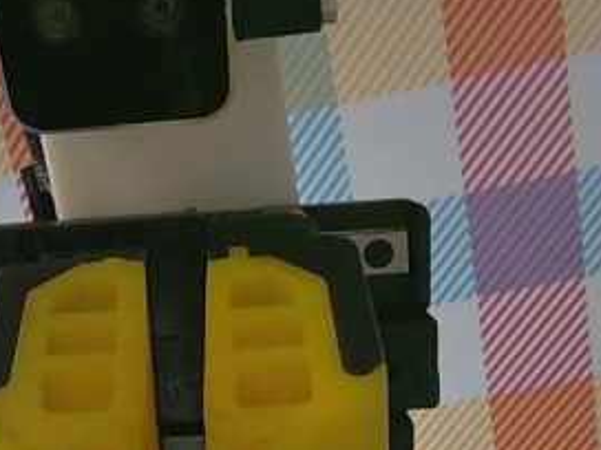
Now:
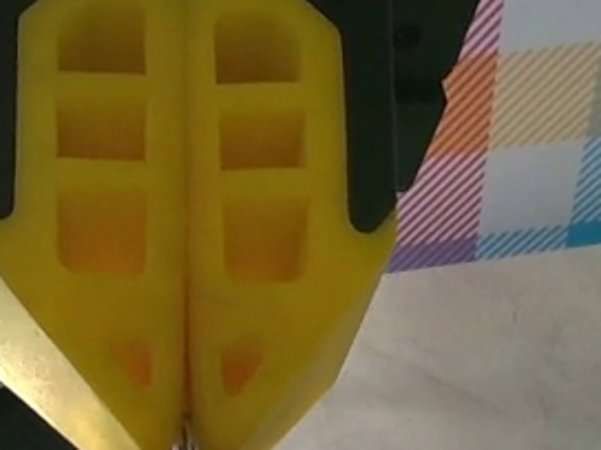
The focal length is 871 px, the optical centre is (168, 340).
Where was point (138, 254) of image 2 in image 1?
moved
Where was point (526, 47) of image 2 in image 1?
out of view
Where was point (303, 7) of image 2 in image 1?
moved
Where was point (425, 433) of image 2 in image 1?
out of view
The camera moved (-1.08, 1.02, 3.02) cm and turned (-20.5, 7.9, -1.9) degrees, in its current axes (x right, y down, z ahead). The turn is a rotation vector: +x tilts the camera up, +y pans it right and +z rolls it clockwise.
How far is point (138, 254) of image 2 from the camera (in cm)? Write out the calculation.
Same point in image 1: it moved, so can't triangulate
Depth by eye: about 10.0 cm
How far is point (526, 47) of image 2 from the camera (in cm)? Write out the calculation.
Same point in image 1: out of view, so can't triangulate
Depth by eye: about 70.2 cm
